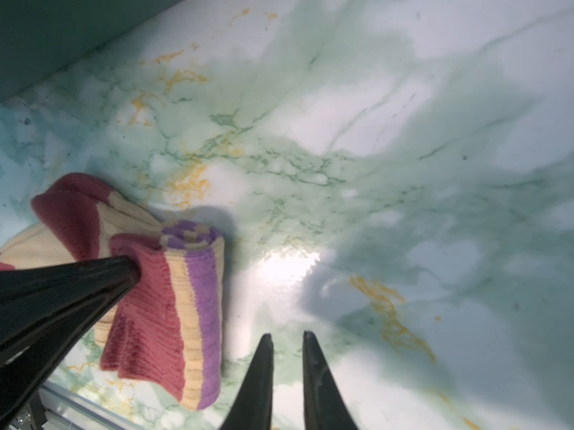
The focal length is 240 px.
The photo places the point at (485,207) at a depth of 7.8 cm.
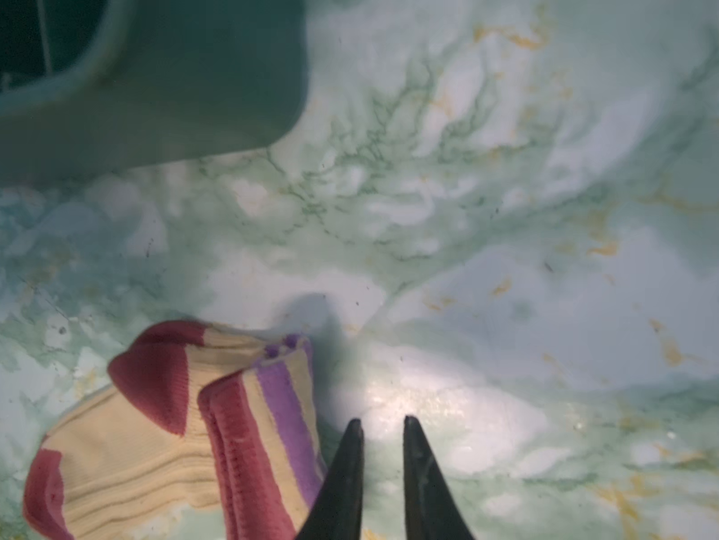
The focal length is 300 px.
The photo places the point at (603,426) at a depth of 11.2 cm.
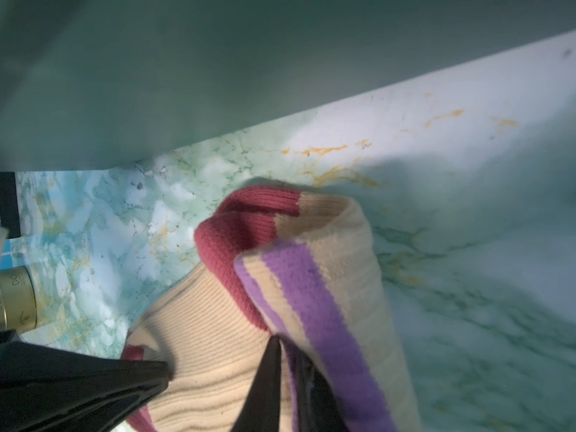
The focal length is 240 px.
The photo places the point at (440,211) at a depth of 7.7 cm.
